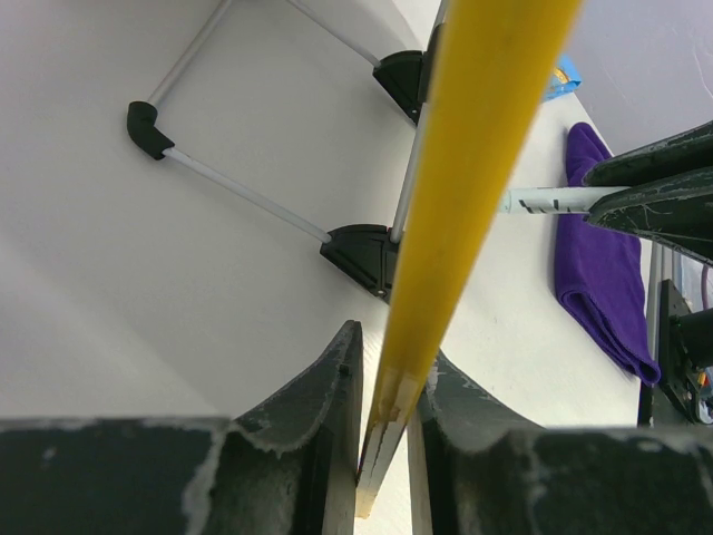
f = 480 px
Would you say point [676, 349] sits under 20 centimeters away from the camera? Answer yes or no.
No
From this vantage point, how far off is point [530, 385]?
It's about 32.4 centimeters away.
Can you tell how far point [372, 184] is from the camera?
The depth is 29.5 centimeters.
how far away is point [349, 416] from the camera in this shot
It's 9.1 centimeters away.
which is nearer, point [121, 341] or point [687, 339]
Closer: point [121, 341]
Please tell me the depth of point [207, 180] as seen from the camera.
About 22.2 centimeters from the camera.
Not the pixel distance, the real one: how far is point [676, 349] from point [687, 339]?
They're about 2.2 centimeters apart.
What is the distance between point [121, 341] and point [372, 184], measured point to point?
They're about 17.0 centimeters apart.
